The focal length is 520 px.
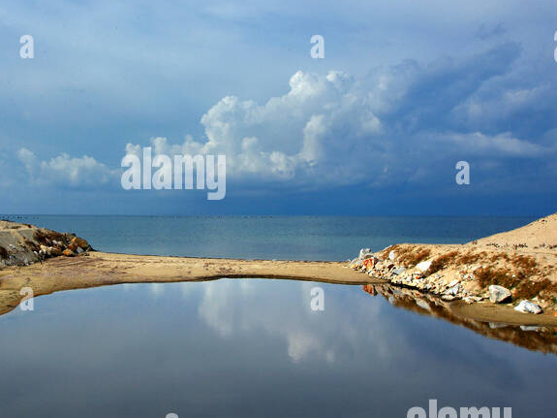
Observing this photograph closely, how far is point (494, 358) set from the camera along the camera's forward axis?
1957cm

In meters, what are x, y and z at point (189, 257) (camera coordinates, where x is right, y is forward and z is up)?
(-10.20, 56.52, -5.36)

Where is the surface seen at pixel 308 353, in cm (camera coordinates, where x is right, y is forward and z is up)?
(81, 1828, -492)

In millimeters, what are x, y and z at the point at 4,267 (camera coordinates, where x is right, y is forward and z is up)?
(-23176, 40357, -4921)

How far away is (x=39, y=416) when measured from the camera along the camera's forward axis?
11160 millimetres

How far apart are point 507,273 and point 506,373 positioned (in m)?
16.5

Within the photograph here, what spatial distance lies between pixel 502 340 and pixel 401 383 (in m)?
8.47

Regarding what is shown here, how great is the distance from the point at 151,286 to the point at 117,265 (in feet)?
37.8

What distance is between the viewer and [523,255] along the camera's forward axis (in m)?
34.3

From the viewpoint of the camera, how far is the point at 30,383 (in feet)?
43.5

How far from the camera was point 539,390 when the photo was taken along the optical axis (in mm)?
16077

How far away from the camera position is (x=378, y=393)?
48.0 ft

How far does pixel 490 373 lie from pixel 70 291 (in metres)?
23.0

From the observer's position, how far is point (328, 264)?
5085 centimetres

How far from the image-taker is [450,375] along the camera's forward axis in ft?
55.4

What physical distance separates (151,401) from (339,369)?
6383mm

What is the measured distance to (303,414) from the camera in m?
12.6

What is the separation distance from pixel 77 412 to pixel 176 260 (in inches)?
1486
